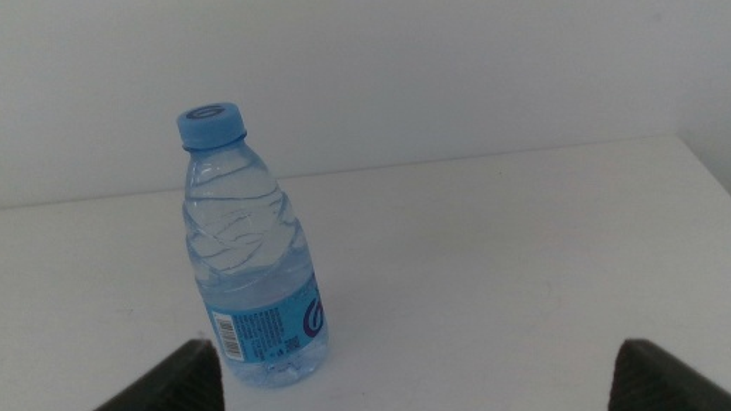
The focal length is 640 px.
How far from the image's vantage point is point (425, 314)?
0.427m

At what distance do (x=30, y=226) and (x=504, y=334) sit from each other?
48.6cm

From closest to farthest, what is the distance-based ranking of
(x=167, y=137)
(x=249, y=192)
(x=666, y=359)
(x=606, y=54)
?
(x=666, y=359) → (x=249, y=192) → (x=606, y=54) → (x=167, y=137)

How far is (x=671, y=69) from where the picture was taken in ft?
1.902

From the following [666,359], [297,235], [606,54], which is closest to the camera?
[666,359]

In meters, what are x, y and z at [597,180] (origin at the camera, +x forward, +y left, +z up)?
(0.565, -0.207, 0.023)

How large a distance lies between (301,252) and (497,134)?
1.060 ft

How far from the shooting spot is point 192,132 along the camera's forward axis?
319 millimetres

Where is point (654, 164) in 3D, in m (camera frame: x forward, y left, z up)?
(0.575, -0.261, 0.037)

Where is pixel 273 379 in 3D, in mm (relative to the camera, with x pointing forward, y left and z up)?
(376, 54, -102)

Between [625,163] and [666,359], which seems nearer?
[666,359]

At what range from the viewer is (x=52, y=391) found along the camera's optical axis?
16.16 inches

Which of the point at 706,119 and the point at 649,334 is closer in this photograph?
the point at 649,334

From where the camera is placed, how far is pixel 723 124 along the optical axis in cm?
60.1

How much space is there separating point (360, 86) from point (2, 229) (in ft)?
1.247

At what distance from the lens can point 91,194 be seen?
69.8cm

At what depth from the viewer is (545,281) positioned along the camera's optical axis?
1.452 feet

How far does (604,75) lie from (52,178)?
1.870ft

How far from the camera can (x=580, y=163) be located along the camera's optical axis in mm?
598

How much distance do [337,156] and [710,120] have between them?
35.9 centimetres

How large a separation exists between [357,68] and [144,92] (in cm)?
21.1

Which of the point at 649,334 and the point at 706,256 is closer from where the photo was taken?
the point at 649,334

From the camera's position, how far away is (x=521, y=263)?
46.6cm
